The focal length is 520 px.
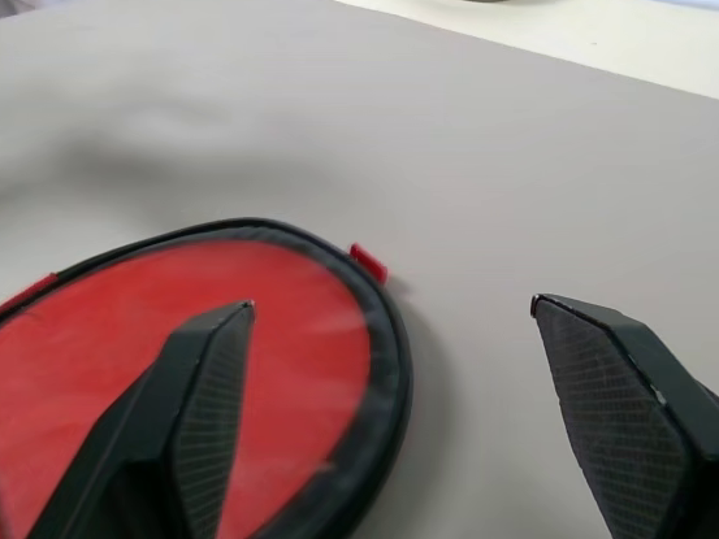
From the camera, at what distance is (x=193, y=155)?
345 mm

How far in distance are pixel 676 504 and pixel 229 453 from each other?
63mm

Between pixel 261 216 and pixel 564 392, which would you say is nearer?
pixel 564 392

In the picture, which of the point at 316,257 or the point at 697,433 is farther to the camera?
the point at 316,257

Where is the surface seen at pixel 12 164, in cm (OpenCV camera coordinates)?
(-24.2, -7.4, 34.6)

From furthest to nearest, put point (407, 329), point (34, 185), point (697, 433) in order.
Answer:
point (34, 185) → point (407, 329) → point (697, 433)

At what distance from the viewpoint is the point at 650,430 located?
0.067 m

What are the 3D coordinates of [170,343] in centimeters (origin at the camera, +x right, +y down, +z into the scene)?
(-2.8, 1.1, 7.6)

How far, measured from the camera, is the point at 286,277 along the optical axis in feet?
0.775

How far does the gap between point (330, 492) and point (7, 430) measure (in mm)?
132

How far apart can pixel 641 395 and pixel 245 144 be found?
1.059ft

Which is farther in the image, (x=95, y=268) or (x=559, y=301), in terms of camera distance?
(x=95, y=268)

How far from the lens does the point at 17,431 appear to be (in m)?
0.192

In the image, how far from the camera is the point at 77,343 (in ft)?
0.728

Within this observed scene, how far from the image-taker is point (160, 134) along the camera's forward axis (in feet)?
1.206

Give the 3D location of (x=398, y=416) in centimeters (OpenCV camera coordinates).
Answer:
(1.4, 5.2, 18.1)

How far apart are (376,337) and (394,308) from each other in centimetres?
1.7

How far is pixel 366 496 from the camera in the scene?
163mm

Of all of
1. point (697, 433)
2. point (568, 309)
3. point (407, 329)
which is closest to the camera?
point (697, 433)

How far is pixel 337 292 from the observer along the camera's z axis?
0.226 metres

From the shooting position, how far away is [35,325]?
0.229 metres

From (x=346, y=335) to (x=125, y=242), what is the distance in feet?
0.503

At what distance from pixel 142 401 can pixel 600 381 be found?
0.067m
